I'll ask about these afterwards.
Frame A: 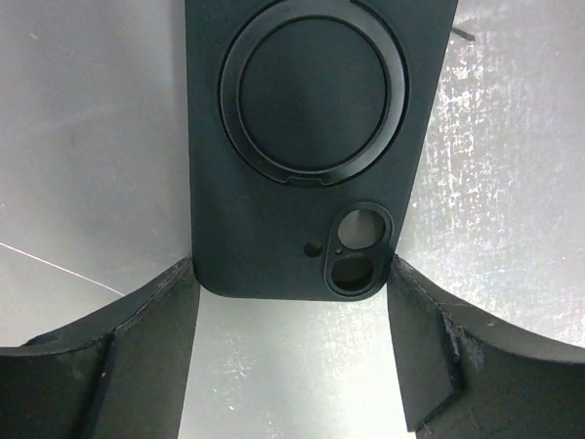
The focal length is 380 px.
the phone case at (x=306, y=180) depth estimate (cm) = 12.6
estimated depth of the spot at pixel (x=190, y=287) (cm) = 13.1
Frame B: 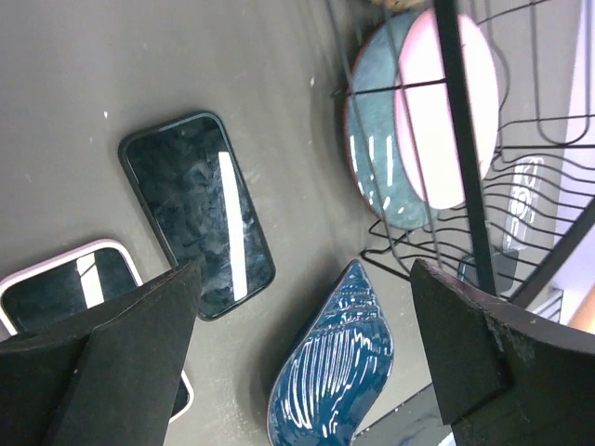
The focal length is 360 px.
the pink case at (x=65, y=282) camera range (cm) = 22.0
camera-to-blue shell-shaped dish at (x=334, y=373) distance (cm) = 36.2
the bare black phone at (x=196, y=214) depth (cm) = 26.3
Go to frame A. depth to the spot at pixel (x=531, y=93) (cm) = 12.7
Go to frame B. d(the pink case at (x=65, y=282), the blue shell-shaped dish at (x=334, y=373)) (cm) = 25.4
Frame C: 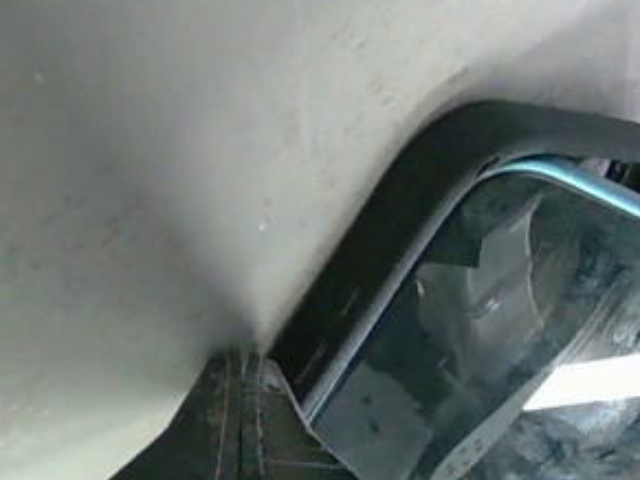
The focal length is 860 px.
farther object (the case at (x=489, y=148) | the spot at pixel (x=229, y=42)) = case at (x=489, y=148)
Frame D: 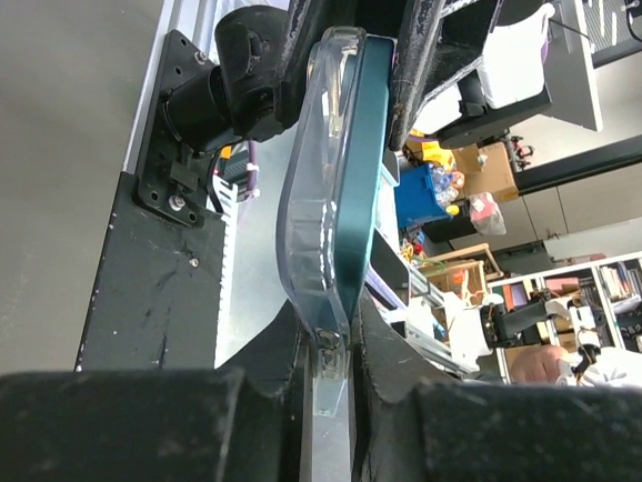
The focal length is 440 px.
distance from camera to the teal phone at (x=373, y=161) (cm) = 8.1
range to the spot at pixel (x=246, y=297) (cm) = 43.0
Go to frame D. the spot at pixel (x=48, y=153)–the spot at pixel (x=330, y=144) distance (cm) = 28.5
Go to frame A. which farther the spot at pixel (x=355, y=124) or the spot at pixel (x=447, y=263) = spot at pixel (x=447, y=263)
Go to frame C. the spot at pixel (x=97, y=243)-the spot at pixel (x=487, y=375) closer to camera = spot at pixel (x=97, y=243)
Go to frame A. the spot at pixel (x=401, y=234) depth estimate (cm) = 14.9
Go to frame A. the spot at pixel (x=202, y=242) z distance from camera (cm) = 13.7
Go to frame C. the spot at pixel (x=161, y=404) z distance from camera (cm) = 14.5
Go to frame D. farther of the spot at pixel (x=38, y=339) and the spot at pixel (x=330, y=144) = spot at pixel (x=38, y=339)
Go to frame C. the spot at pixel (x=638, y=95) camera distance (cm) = 17.2
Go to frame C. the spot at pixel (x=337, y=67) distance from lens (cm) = 11.1
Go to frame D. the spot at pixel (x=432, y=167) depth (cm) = 279.9
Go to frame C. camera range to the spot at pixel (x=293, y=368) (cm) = 15.5
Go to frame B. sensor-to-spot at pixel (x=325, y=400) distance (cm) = 36.2
